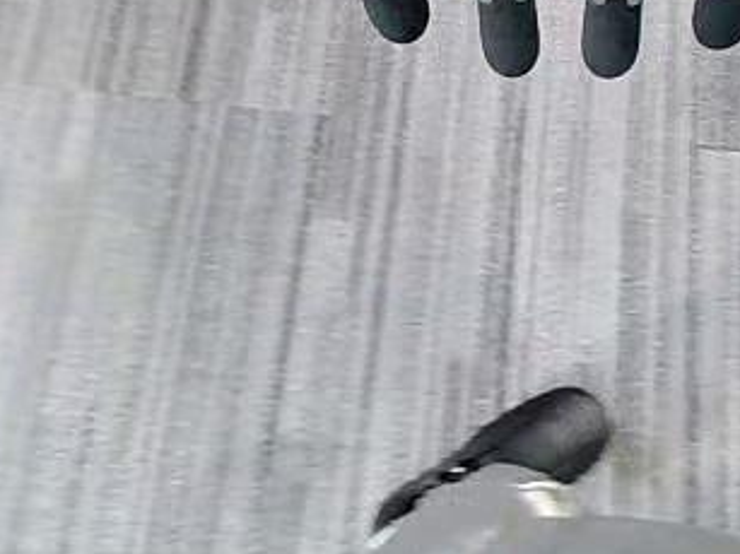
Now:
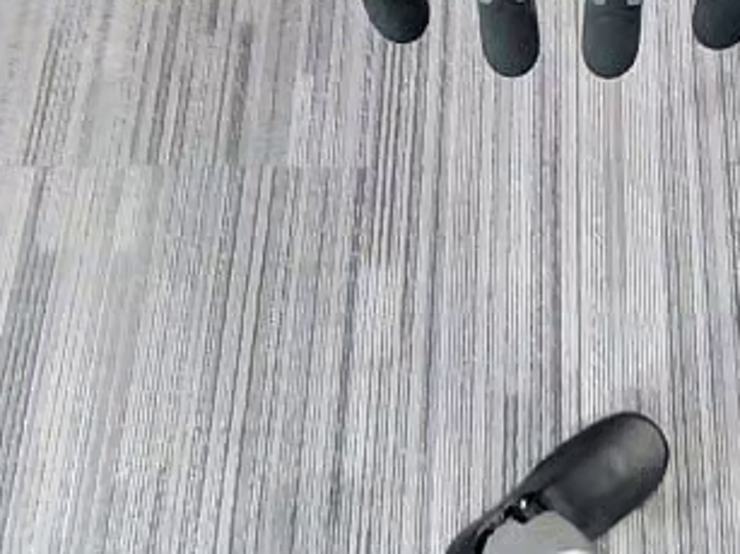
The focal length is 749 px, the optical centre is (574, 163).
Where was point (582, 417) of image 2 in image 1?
[526, 388]
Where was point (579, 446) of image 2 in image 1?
[521, 416]
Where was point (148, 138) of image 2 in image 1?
[99, 63]
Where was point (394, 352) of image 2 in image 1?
[341, 306]
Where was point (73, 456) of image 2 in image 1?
[0, 385]
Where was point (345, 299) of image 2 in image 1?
[295, 248]
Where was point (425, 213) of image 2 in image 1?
[384, 168]
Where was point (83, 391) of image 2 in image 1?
[14, 320]
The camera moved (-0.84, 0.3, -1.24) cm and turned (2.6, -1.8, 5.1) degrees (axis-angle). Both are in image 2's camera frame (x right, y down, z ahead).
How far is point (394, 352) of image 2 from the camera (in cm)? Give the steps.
Same point in image 1: (341, 306)
Lens distortion: small
Without the rotation = (341, 306) rotated by (-2.6, 1.8, -5.1) degrees = (379, 359)
Disparity in x = 379 − 394 = -15 px
Pixels from centre = 379 − 574 = -195 px
Depth = (focal length × move right − pixels from centre × move ahead) ÷ disparity = (749 × (-0.84) − (-195) × (-1.24)) ÷ (-15) = (-629.16 − 241.8) ÷ (-15) = -870.96 ÷ (-15) = 58.1 cm
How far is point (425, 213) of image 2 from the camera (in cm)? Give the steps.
Same point in image 1: (384, 168)
Lens distortion: small
Without the rotation = (384, 168) rotated by (-2.6, 1.8, -5.1) degrees = (411, 218)
Disparity in x = 411 − 425 = -14 px
Pixels from centre = 411 − 574 = -163 px
Depth = (focal length × move right − pixels from centre × move ahead) ÷ disparity = (749 × (-0.84) − (-163) × (-1.24)) ÷ (-14) = (-629.16 − 202.12) ÷ (-14) = -831.28 ÷ (-14) = 59.4 cm
